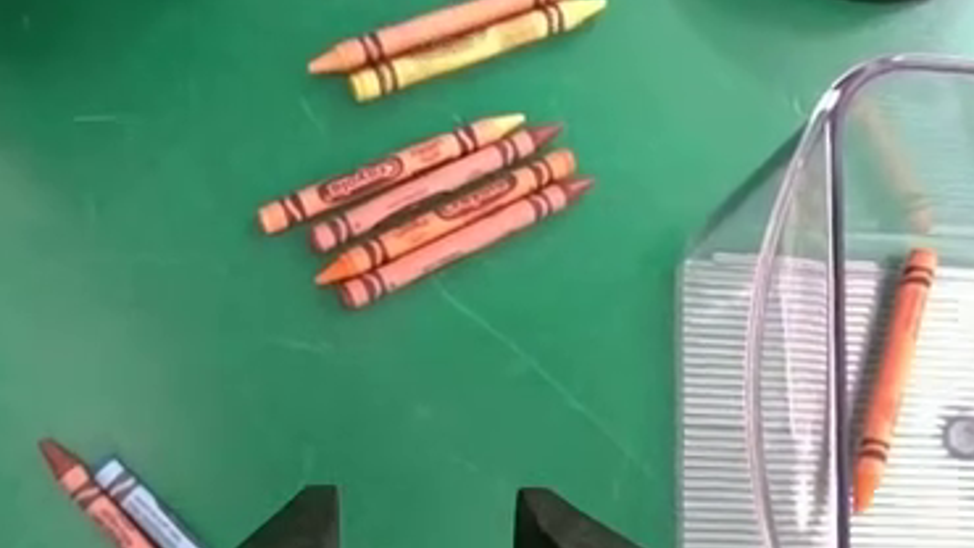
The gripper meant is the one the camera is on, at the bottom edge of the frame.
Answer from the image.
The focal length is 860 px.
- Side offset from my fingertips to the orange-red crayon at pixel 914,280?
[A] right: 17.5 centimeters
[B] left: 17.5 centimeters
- [A]
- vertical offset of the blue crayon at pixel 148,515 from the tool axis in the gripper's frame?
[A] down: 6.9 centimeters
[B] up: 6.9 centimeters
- [A]
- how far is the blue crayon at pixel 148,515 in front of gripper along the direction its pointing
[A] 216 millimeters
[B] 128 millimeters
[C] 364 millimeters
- [B]
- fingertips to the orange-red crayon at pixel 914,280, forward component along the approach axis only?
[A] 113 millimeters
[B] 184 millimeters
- [B]
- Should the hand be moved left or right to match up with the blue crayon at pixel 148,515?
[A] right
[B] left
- [B]
